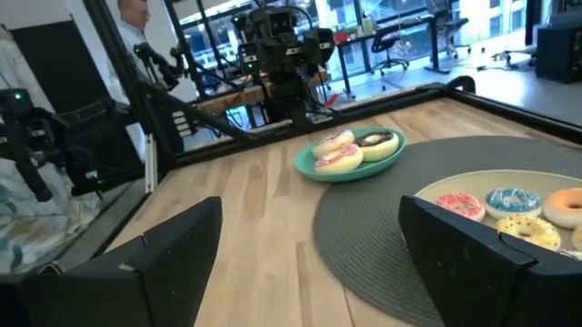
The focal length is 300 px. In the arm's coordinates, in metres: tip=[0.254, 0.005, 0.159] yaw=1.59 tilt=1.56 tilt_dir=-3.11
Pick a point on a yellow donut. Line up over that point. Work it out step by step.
Yellow donut: pixel (530, 228)
Going straight down, the gripper lands: below the image
Gap right in the image ≈ 0.171 m
Gap up in the image ≈ 0.135 m
Image right, in the arm's axes = (cos(yaw), sin(yaw)) = (cos(1.59), sin(1.59)) = (-0.019, 1.000)
Image up, in the arm's axes = (-sin(yaw), cos(yaw)) = (-1.000, -0.019)
Move = gap right × image right + gap up × image up = 0.171 × (-0.019, 1.000) + 0.135 × (-1.000, -0.019) = (-0.138, 0.168) m
New position = tip + move = (0.254, 0.005) + (-0.138, 0.168) = (0.116, 0.173) m
Distance to move = √((-0.138)² + 0.168²) = 0.217 m
Lined up already (within 0.02 m)? 0.217 ≥ 0.02, so no
